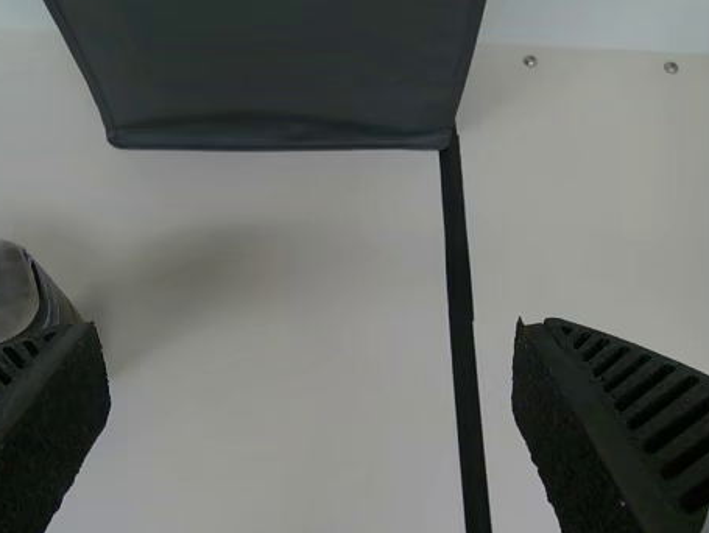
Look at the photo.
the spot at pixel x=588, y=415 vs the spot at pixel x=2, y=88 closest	the spot at pixel x=588, y=415
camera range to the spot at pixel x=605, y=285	19.3 inches
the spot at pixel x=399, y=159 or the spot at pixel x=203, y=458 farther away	the spot at pixel x=399, y=159
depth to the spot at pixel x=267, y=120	20.0 inches
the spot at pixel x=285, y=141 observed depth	20.7 inches
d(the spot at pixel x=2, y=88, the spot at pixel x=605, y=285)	21.7 inches
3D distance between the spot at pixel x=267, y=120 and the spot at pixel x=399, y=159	4.6 inches
